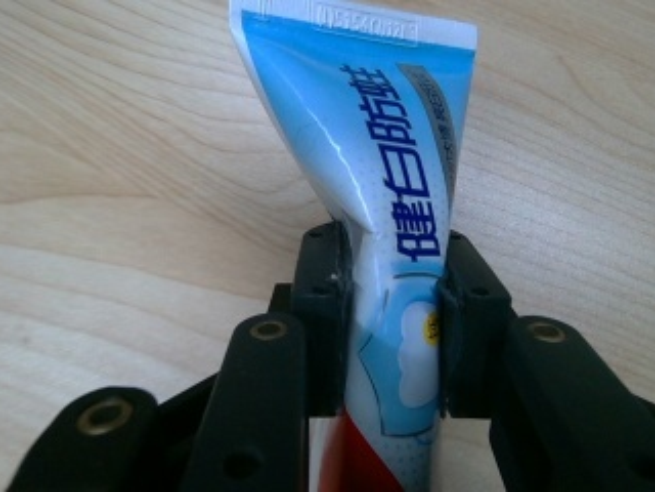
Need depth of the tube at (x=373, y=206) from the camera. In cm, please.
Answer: 8cm
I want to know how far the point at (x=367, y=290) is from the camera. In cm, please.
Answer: 8cm
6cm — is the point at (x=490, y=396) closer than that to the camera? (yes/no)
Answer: no
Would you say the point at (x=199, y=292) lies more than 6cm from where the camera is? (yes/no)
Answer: yes
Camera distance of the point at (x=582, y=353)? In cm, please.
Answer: 7cm
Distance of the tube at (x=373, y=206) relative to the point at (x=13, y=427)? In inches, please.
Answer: 5in
